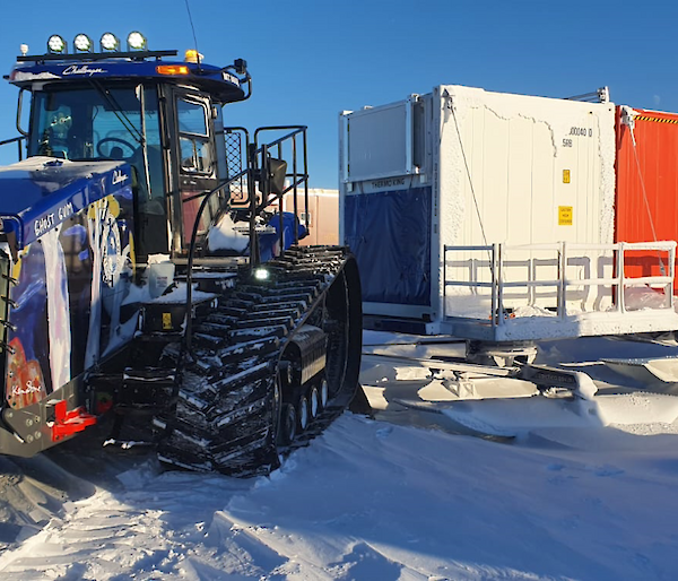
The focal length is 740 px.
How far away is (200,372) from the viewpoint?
14.2 ft

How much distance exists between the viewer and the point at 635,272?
30.1 ft

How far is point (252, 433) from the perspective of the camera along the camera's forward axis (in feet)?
14.3

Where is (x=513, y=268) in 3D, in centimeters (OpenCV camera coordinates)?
(200, -25, 845)

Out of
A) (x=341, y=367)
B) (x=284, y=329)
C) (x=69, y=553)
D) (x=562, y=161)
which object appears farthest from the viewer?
(x=562, y=161)

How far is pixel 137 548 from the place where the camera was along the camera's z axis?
11.5 feet

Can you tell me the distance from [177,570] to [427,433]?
124 inches

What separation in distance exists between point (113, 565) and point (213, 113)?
12.2 ft

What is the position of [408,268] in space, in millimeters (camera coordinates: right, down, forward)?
(798, -253, 8469)

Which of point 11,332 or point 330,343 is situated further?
point 330,343

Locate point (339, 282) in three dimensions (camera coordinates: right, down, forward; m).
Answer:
(0.01, -0.08, 6.90)

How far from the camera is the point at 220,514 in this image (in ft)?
12.5

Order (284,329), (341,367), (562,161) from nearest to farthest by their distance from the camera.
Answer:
1. (284,329)
2. (341,367)
3. (562,161)

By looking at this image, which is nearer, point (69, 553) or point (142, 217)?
point (69, 553)

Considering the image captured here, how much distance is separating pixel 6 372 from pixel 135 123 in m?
2.28

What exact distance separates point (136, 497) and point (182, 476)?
0.37m

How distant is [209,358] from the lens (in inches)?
171

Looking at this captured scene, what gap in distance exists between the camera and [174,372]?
4398 millimetres

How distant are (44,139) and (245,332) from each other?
90.0 inches

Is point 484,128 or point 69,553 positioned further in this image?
point 484,128

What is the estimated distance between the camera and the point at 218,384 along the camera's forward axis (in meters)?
4.29

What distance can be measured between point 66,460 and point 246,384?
1628 millimetres

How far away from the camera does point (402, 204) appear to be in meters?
8.45
